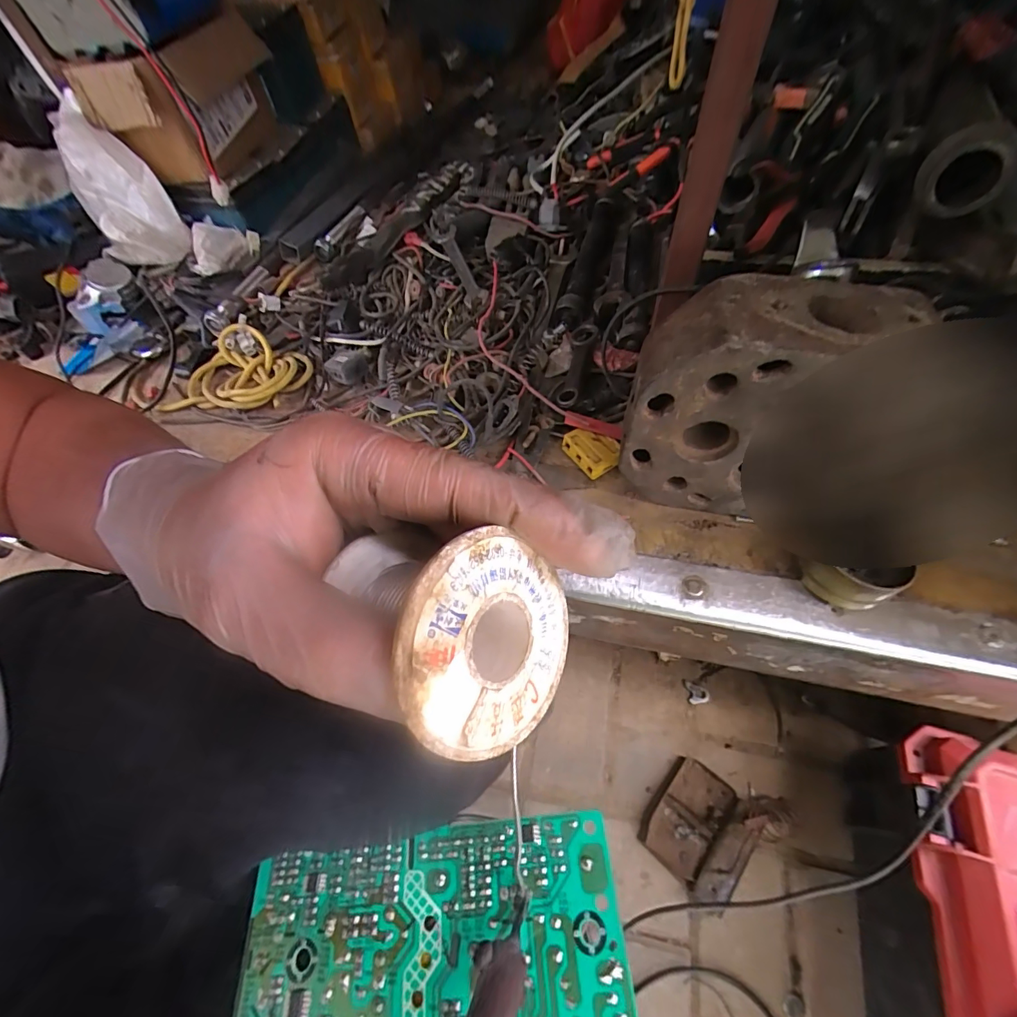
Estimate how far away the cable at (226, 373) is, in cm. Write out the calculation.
Edges: (159, 411), (313, 365)
Physical span ≈ 17.6 cm
Span in pixels = √((313 − 159)² + (411 − 365)²) = 161 px
Focal length ≈ 450 px
Depth = focal length × physical span / span in pixels = 450 × 17.6 / 161 = 49.2 cm
